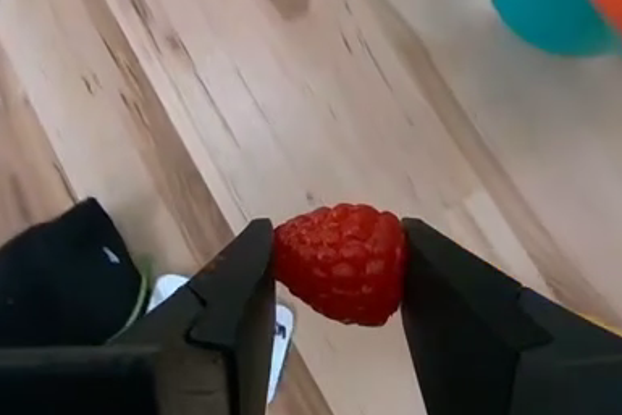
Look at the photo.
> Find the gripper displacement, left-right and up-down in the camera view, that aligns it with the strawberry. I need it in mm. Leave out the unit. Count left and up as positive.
[+2, +7]
